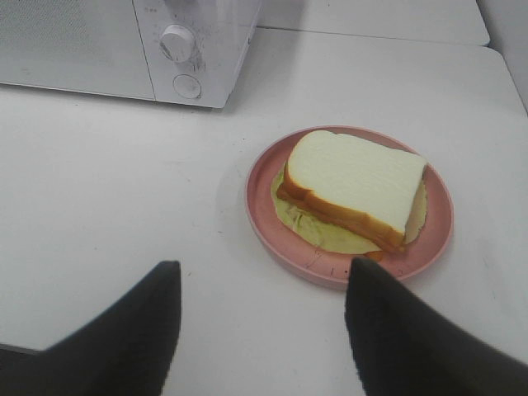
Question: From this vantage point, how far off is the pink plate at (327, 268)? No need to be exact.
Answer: 0.38 meters

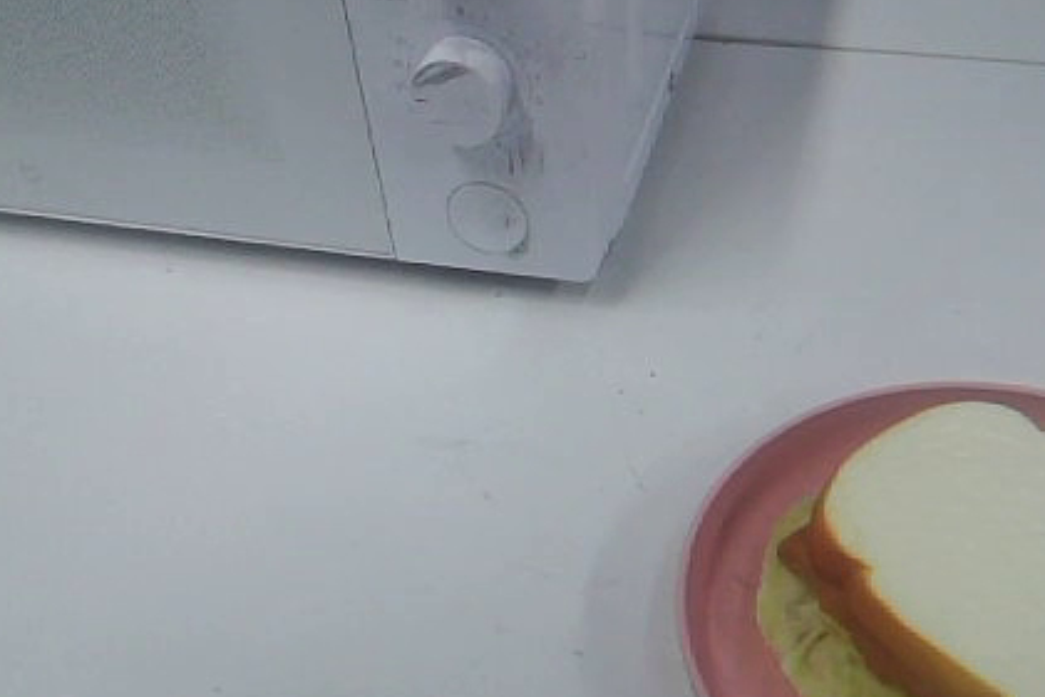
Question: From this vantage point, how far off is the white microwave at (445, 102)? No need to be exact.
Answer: 0.47 meters

